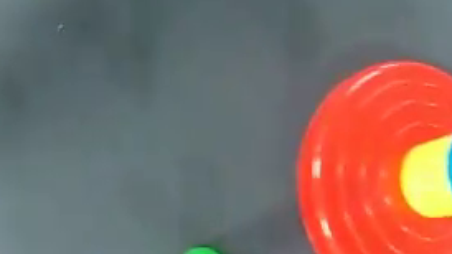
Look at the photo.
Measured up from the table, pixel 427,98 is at 2 cm.
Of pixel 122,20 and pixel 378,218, pixel 122,20 is lower.
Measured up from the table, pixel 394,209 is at 2 cm.
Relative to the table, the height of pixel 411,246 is 2 cm.
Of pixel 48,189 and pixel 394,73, pixel 394,73 is higher.
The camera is 22 cm above the table.
